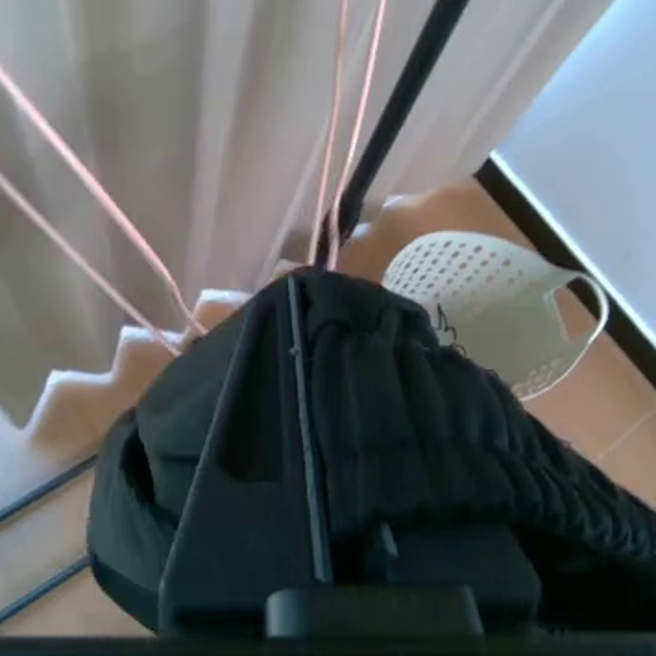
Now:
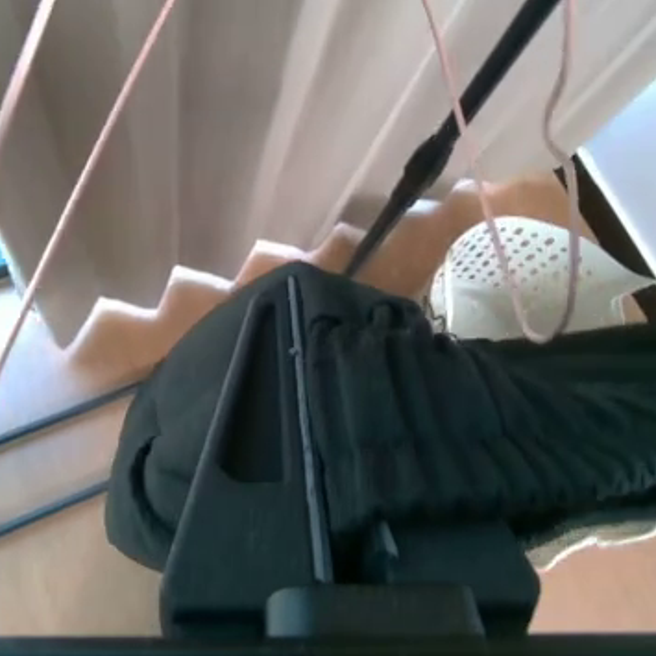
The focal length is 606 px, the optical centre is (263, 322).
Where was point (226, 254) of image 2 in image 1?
[171, 307]
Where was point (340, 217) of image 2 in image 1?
[281, 254]
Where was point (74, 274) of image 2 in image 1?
[19, 351]
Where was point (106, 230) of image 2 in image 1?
[46, 310]
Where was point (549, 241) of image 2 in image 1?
[478, 248]
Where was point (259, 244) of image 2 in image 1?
[204, 294]
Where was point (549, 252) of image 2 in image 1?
[480, 258]
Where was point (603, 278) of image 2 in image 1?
[533, 275]
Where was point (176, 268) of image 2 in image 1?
[124, 329]
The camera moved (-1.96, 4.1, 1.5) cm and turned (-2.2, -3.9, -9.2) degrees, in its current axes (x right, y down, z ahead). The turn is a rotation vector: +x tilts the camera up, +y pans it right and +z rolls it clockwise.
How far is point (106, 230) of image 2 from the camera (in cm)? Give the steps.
Match in image 1: (46, 310)
Lens distortion: small
Corrected for the turn = (46, 310) rotated by (2.2, 3.9, 9.2) degrees = (97, 257)
Disparity in y = 257 - 230 = 27 px
Pixels from centre = 257 - 322 = -65 px
Depth = (focal length * move down - pixels from centre * move ahead) / disparity = (606 * 4.1 - (-65) * 1.5) / 27 = (2484.6 - (-97.5)) / 27 = 2582.1 / 27 = 95.6 cm
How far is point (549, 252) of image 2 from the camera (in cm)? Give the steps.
Match in image 1: (480, 258)
Lens distortion: small
Corrected for the turn = (480, 258) rotated by (2.2, 3.9, 9.2) degrees = (538, 272)
Disparity in y = 272 - 252 = 20 px
Pixels from centre = 272 - 322 = -50 px
Depth = (focal length * move down - pixels from centre * move ahead) / disparity = (606 * 4.1 - (-50) * 1.5) / 20 = (2484.6 - (-75)) / 20 = 2559.6 / 20 = 128.0 cm
